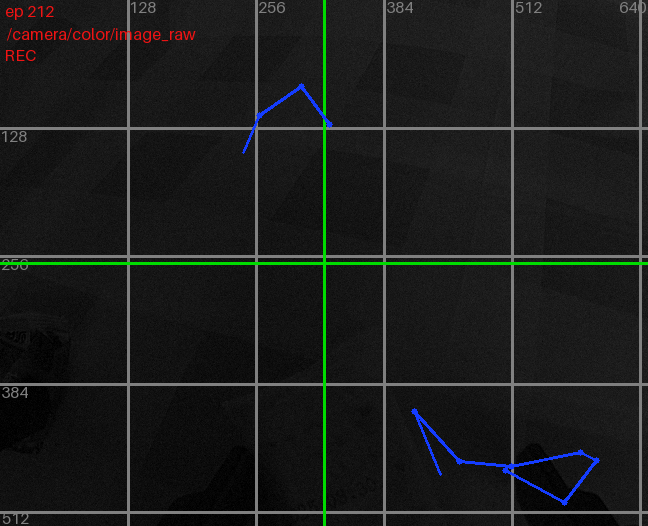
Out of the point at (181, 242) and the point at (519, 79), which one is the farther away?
the point at (519, 79)
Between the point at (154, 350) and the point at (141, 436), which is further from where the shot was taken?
the point at (154, 350)
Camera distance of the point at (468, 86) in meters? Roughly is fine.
0.23 meters
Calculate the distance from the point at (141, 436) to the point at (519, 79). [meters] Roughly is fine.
0.27 meters
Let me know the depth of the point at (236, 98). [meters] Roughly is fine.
0.25 meters
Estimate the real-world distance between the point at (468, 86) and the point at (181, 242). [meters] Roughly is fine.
0.18 meters
